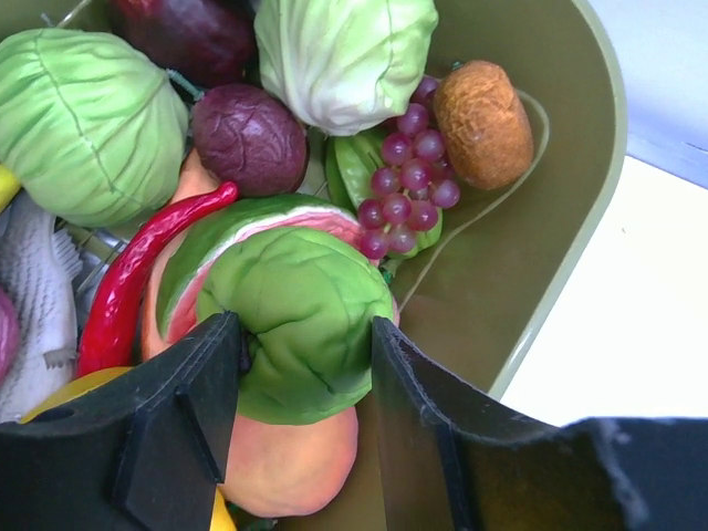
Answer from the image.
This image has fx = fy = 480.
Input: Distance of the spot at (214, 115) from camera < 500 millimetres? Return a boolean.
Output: true
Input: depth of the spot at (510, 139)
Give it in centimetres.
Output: 24.5 centimetres
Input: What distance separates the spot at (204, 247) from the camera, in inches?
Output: 9.5 inches
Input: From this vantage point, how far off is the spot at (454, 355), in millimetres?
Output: 234 millimetres
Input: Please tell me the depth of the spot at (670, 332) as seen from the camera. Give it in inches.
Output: 18.4 inches
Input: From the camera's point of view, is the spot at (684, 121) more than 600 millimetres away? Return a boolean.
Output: false
